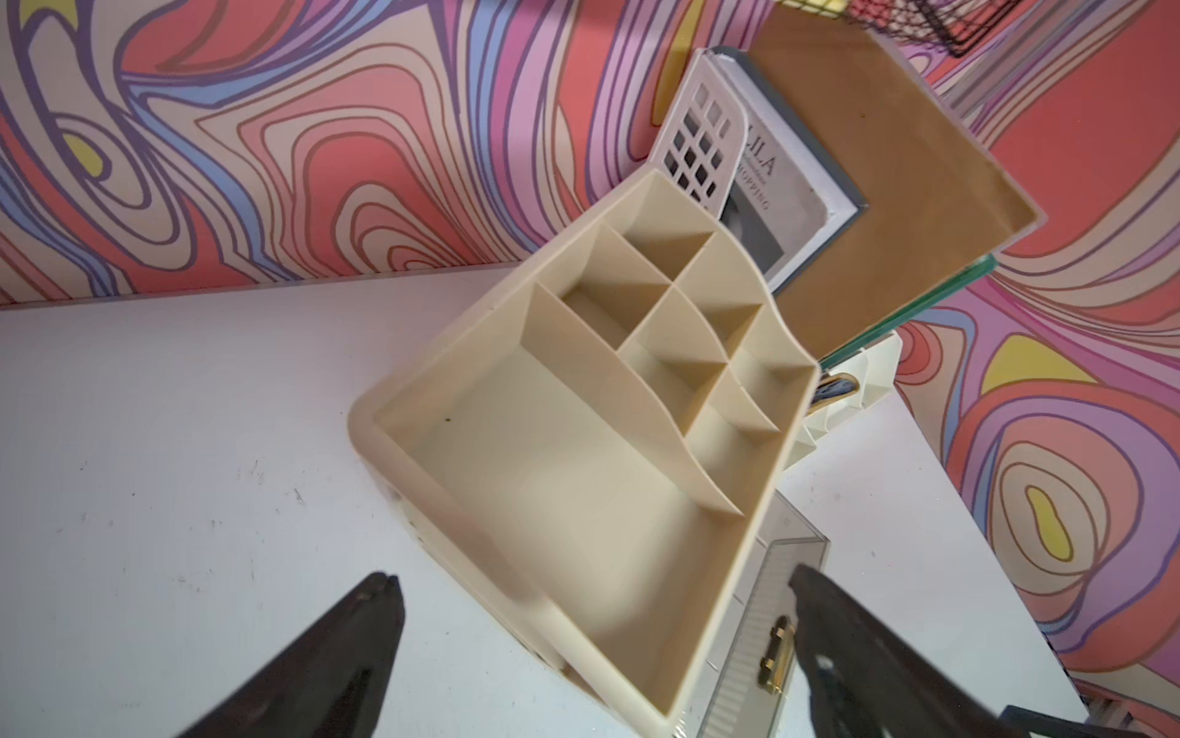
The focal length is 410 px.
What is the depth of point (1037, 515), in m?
0.575
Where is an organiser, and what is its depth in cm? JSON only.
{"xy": [579, 439], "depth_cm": 21.0}
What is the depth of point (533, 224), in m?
0.512
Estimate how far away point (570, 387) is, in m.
0.219
